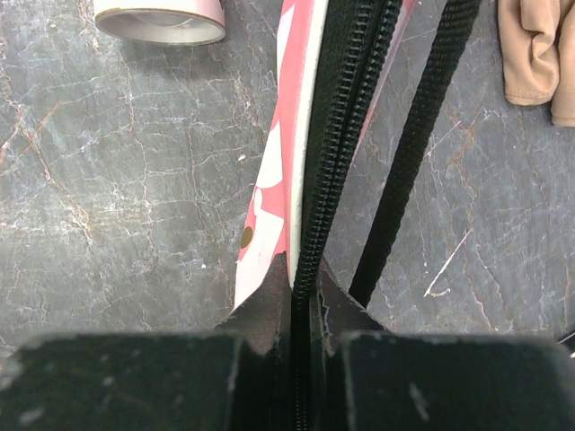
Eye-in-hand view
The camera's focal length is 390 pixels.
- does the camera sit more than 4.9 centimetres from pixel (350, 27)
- Yes.
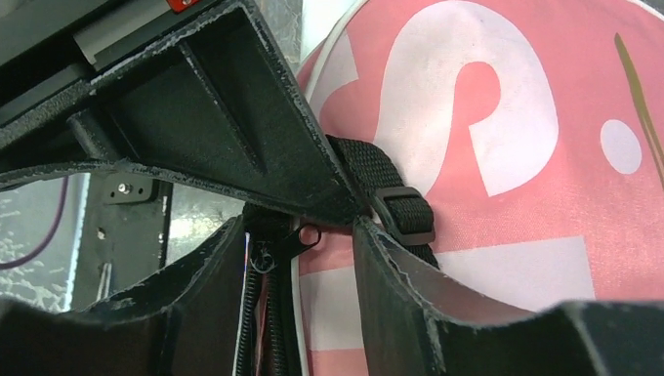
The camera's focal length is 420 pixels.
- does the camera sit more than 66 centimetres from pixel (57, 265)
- No.
